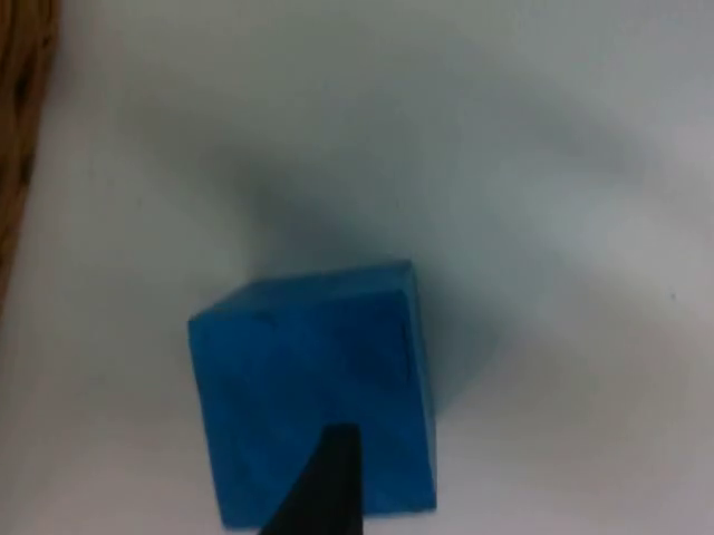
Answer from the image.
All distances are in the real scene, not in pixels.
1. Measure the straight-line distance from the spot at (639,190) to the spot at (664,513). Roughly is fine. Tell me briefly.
roughly 3 inches
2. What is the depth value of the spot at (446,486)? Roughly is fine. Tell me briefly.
Roughly 8 inches.
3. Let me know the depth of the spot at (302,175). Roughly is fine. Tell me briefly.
The depth is 7 inches.
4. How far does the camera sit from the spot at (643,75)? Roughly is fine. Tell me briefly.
I'd estimate 7 inches.
